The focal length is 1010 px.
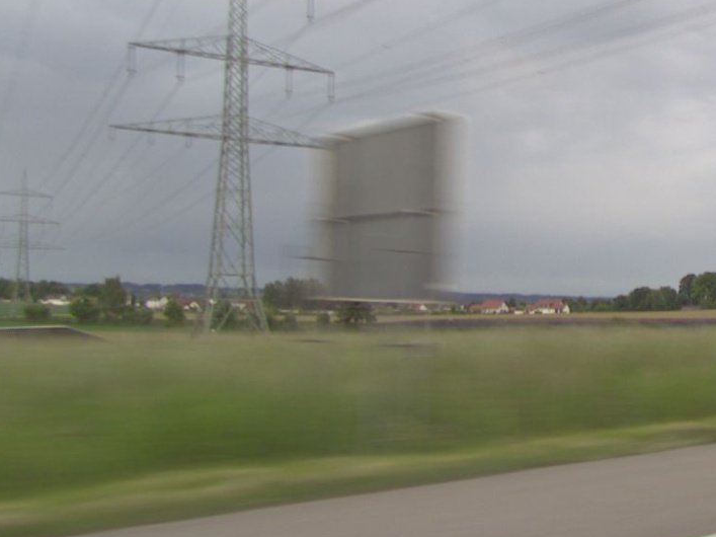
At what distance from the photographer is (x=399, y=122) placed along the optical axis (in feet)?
38.7

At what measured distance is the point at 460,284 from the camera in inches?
420

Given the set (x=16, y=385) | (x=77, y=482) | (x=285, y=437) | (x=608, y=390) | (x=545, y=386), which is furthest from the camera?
(x=608, y=390)

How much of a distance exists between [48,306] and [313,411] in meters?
7.87

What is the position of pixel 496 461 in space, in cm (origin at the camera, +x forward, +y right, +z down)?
(942, 132, 176)

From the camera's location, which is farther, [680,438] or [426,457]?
[680,438]

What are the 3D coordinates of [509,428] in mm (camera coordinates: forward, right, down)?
(11556, 1773, 1790)

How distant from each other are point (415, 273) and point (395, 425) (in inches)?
65.2

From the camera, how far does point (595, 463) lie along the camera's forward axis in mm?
9531

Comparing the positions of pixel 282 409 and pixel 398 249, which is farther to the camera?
pixel 398 249

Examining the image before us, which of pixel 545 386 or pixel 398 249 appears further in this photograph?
pixel 545 386

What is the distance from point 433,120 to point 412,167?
25.0 inches

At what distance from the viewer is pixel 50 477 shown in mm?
9213

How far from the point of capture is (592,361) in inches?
589

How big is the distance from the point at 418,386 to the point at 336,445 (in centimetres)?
169

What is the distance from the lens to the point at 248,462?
9962 mm

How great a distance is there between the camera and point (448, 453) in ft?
33.4

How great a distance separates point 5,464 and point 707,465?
6.32m

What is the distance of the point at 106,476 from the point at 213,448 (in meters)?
1.05

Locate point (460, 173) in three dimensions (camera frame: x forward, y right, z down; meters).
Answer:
(10.82, 1.12, -0.98)

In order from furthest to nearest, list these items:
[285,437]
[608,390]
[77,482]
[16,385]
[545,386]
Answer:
[608,390], [545,386], [16,385], [285,437], [77,482]

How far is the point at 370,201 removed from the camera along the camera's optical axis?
40.8 feet

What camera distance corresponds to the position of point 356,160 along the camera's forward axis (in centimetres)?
1266
